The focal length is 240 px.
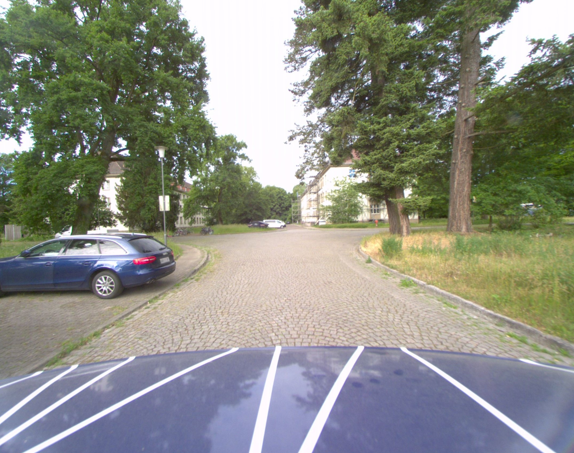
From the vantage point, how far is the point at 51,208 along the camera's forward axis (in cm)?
1719

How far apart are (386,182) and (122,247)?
457 inches

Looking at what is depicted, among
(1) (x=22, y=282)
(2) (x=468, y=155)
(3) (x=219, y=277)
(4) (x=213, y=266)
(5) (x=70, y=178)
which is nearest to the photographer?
(1) (x=22, y=282)

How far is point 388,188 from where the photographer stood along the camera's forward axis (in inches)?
496

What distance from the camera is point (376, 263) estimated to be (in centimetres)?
888

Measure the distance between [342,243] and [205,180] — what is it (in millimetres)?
43617

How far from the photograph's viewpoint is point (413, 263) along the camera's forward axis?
25.1ft

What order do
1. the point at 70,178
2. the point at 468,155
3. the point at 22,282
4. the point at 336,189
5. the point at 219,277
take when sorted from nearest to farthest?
the point at 22,282 < the point at 219,277 < the point at 468,155 < the point at 70,178 < the point at 336,189

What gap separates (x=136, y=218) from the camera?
3739 cm

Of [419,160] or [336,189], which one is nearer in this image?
[419,160]

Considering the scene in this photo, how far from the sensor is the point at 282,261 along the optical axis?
33.6 feet

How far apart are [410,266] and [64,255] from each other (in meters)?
9.01

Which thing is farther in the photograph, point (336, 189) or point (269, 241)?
point (336, 189)

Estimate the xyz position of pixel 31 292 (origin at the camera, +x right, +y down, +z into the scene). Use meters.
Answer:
(-5.68, 1.47, 5.25)

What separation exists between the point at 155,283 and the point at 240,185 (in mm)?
50400

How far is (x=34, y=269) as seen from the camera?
5.24 m

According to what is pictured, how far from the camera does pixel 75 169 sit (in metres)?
16.8

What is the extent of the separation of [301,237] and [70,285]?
1963cm

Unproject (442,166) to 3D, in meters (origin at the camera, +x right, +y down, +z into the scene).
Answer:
(9.68, -3.74, 15.55)

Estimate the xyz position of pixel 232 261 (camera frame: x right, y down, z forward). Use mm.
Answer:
(-2441, 1568, 10785)

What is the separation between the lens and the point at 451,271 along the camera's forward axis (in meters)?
6.41

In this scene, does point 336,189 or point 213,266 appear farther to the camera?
point 336,189

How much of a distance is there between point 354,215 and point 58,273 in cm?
4665
